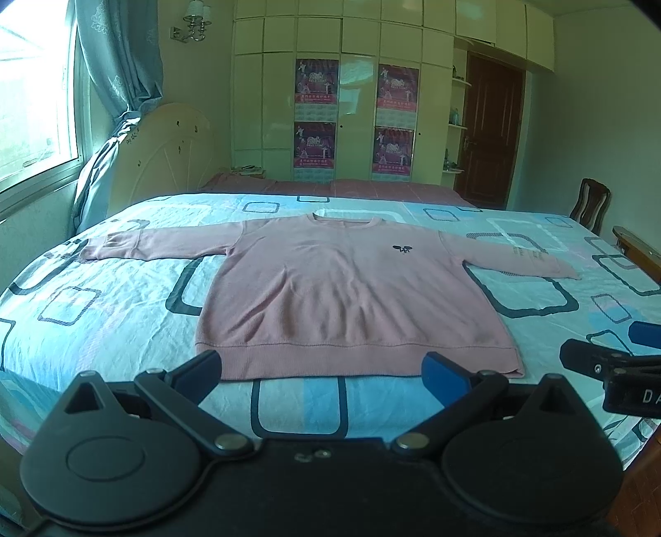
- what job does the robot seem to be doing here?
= It looks set up to fold the garment that's laid out on the bed.
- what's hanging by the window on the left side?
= It's a blue curtain.
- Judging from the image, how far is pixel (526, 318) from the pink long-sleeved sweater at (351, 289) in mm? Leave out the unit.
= 326
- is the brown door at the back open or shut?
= The brown door looks shut.
